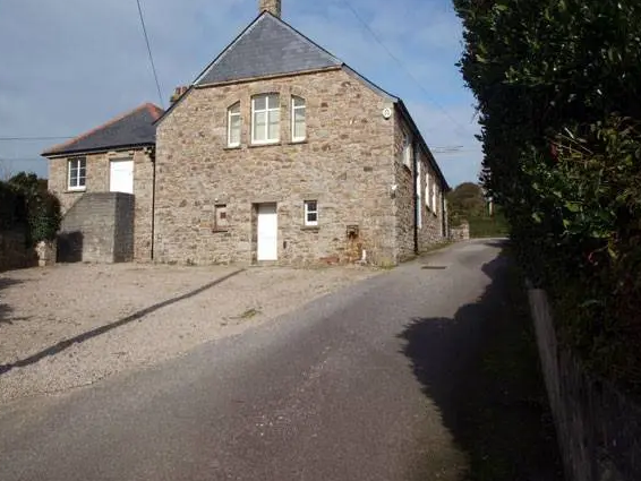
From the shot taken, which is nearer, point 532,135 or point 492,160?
point 532,135

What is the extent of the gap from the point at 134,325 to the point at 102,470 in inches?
222

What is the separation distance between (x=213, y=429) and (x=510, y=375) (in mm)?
3570

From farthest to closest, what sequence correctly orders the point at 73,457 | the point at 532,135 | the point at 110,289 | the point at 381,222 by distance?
1. the point at 381,222
2. the point at 110,289
3. the point at 73,457
4. the point at 532,135

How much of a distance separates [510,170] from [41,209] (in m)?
18.5

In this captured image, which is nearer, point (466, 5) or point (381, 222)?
point (466, 5)

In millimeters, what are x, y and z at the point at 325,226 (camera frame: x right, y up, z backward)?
(170, 458, -18531)

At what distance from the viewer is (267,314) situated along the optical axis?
1091 centimetres

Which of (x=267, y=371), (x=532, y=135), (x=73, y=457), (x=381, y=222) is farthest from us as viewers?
(x=381, y=222)

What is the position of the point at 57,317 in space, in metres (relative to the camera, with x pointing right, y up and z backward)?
(-5.06, -1.48, -10.57)

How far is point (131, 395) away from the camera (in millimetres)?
6428

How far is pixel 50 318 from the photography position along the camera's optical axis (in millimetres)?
10452

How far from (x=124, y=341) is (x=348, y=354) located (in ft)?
12.3

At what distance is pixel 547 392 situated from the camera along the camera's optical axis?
18.6ft

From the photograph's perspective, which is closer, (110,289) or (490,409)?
(490,409)

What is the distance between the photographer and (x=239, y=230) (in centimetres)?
1971

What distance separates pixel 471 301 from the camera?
11.4 metres

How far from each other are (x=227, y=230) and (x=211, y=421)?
14.7m

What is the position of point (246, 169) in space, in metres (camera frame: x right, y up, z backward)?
(-2.67, 2.57, -19.80)

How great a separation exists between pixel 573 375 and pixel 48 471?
4.17m

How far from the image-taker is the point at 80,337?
9069 millimetres

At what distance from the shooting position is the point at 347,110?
18.6 metres

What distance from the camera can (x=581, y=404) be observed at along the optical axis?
3190 mm
